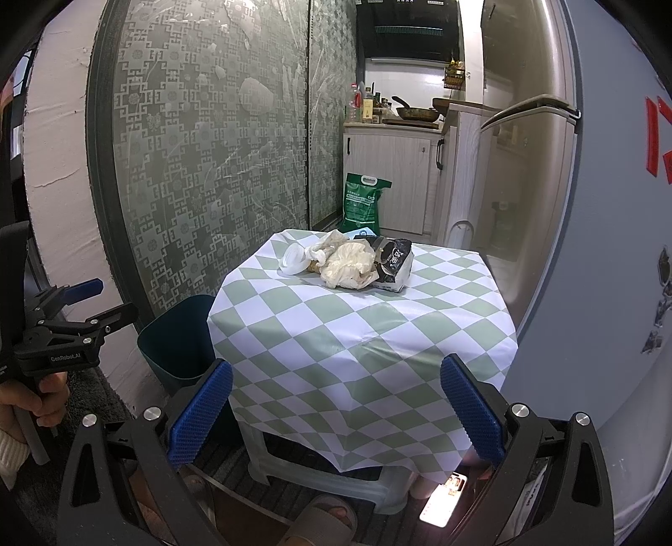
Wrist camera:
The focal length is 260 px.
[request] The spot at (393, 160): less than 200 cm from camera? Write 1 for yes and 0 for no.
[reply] 1
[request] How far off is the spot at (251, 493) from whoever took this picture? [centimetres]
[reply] 39.7 cm
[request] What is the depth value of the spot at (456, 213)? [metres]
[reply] 0.612 m
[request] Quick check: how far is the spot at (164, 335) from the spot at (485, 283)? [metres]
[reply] 0.618 m
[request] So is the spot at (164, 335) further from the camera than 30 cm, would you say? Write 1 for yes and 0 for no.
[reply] 1
